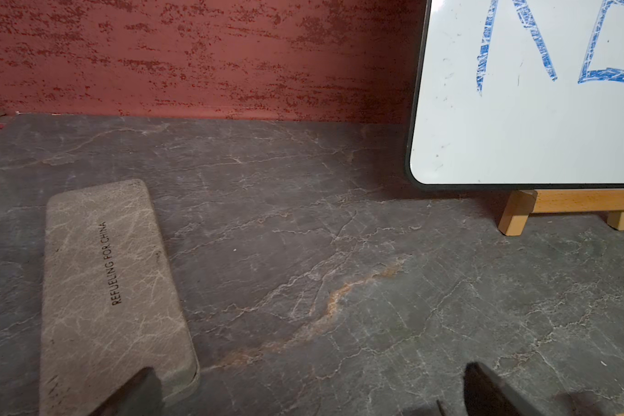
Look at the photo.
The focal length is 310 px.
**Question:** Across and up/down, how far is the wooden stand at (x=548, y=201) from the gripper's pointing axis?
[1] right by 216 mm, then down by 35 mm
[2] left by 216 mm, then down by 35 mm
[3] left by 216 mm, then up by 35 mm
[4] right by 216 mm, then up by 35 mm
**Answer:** [1]

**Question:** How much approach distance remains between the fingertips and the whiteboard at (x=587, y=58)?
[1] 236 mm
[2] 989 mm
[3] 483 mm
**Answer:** [1]

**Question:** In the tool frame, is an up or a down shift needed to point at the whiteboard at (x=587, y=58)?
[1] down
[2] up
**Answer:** [2]

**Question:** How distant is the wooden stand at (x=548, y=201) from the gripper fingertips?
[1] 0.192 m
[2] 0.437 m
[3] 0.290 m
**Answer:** [3]

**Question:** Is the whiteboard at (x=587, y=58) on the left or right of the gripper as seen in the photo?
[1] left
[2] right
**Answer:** [2]

